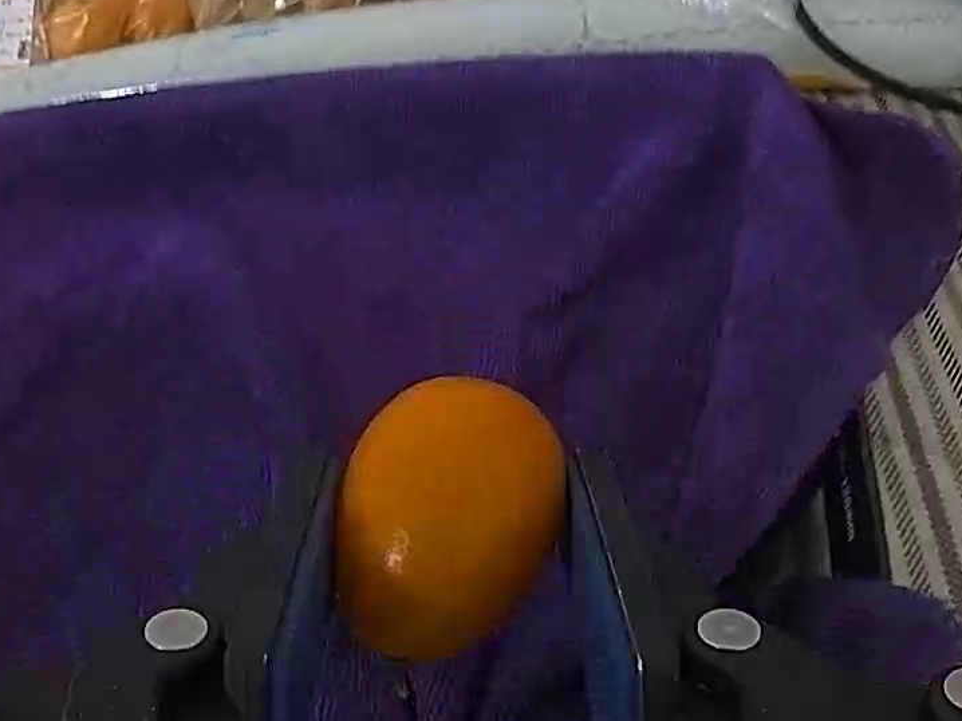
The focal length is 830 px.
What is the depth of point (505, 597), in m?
0.099
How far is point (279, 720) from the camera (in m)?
0.068
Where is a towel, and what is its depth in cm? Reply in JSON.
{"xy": [36, 353], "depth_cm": 20.0}
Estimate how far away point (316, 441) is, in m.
0.163
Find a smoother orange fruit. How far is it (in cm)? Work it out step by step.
Pixel: (453, 497)
Endpoints: (339, 498), (555, 542)
Size in pixels = √((555 - 339)² + (542 - 498)²) = 220 px
Actual size ≈ 2.8 cm
Depth = focal length × actual size / size in pixels = 830 × 2.8 / 220 = 10.6 cm
